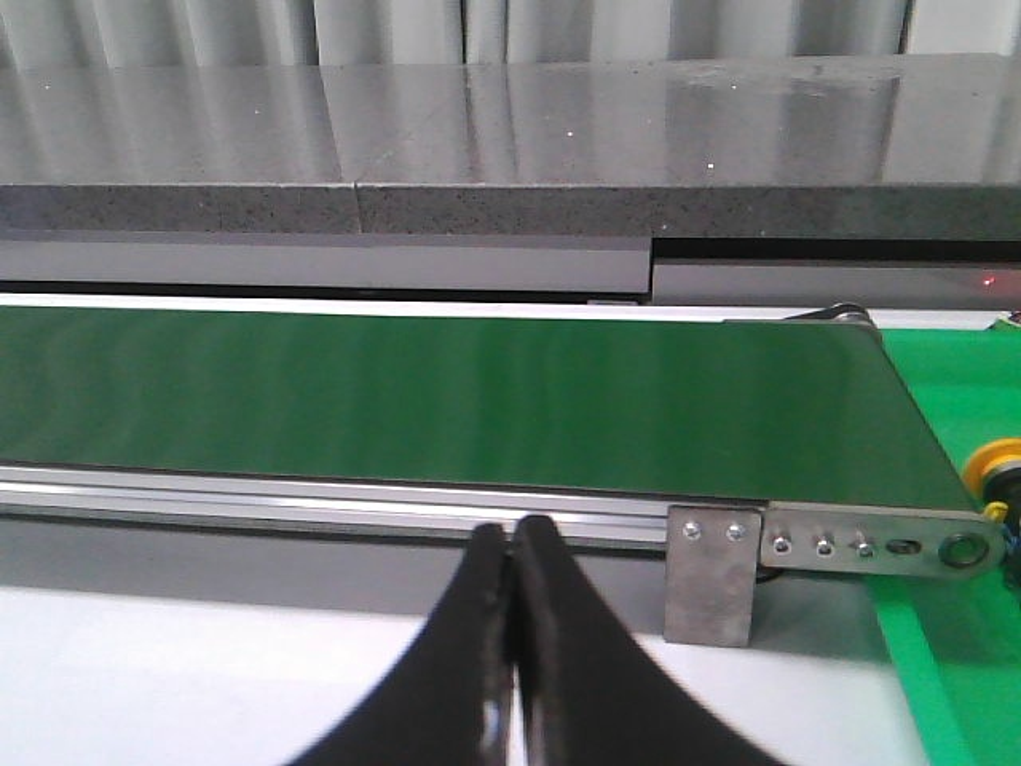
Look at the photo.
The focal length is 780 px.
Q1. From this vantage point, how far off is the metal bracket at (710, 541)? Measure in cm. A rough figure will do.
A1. around 30 cm

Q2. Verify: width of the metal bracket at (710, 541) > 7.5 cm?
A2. no

